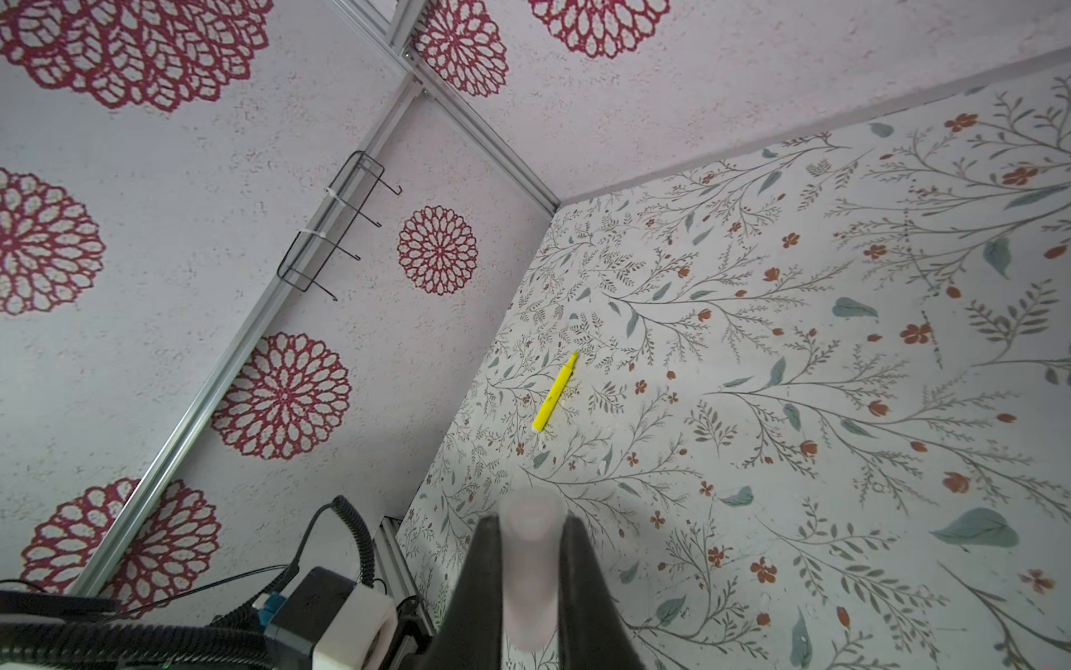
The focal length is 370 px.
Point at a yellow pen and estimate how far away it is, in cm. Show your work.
Position in the image: (567, 371)
Edges: (535, 431), (576, 352)
Apparent span = √((576 − 535)² + (431 − 352)²) = 89 px
True span ≈ 12.1 cm
Distance = focal length × true span / apparent span = 370 × 12.1 / 89 = 50.3 cm
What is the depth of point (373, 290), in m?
0.71
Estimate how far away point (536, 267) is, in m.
0.78
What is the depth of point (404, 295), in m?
0.74
